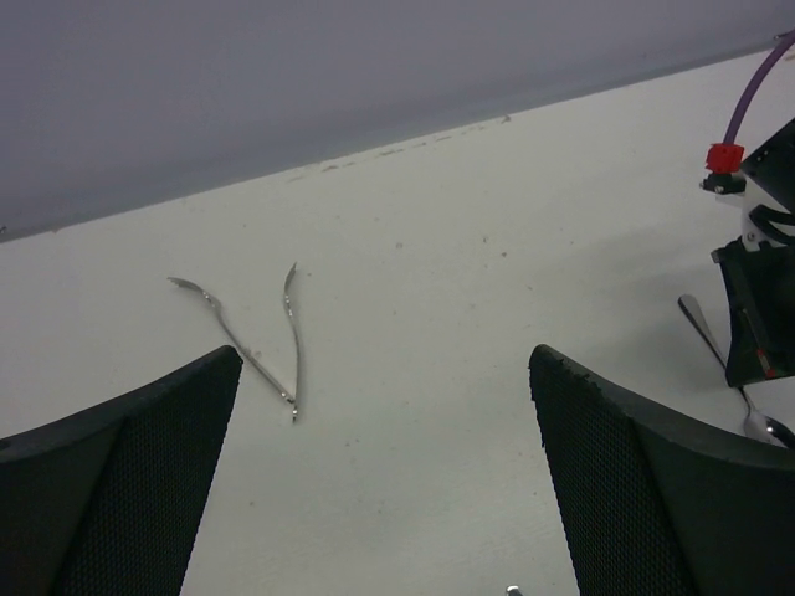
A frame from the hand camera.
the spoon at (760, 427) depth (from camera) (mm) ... 379
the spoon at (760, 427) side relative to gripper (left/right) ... right
